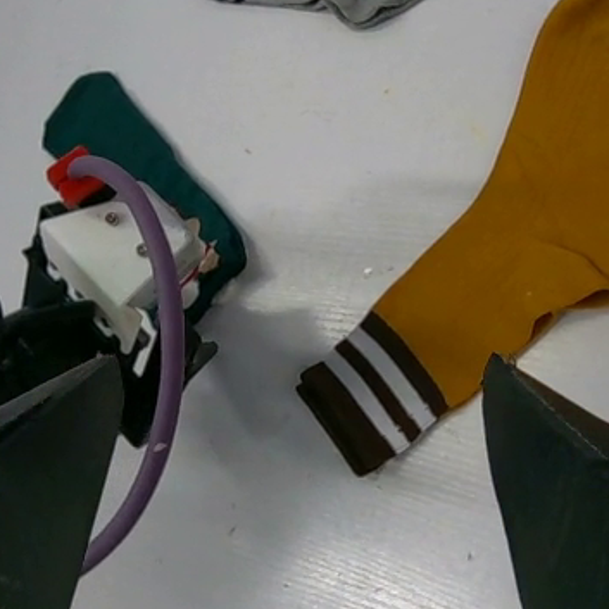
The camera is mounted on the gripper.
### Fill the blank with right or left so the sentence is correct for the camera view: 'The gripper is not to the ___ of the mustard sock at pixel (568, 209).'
Right

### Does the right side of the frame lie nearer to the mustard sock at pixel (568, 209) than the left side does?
Yes

